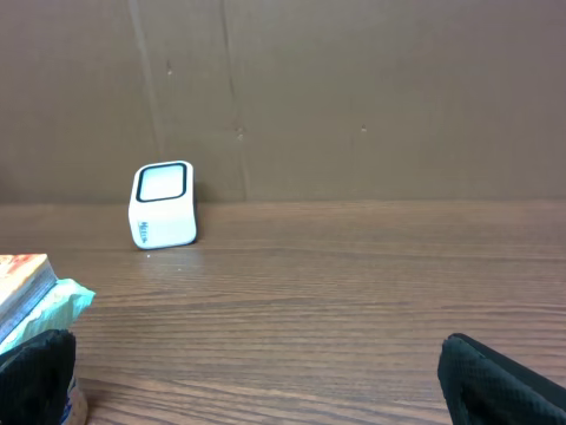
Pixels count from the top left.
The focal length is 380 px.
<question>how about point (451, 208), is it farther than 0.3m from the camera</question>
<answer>yes</answer>
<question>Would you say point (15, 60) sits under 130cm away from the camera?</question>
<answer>yes</answer>
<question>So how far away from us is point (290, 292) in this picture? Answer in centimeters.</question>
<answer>42</answer>
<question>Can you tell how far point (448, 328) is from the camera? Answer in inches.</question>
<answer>14</answer>
